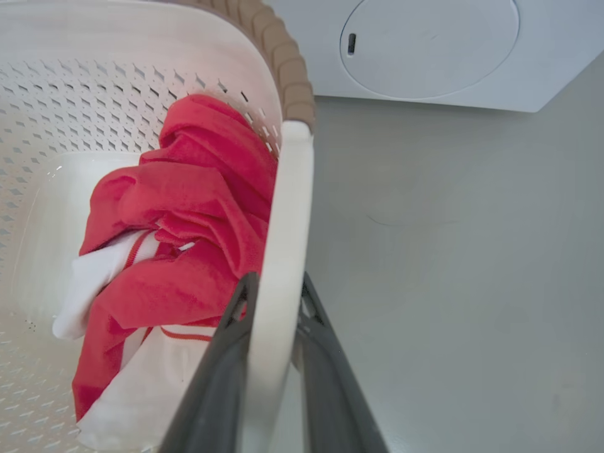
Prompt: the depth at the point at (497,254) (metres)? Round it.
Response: 0.27 m.

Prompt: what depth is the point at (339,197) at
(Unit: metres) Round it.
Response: 0.30 m.

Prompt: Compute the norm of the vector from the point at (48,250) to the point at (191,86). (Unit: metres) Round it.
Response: 0.20 m.

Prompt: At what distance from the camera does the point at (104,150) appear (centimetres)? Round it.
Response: 22 cm.

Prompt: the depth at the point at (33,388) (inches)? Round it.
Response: 7 in.

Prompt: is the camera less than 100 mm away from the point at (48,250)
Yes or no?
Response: No.

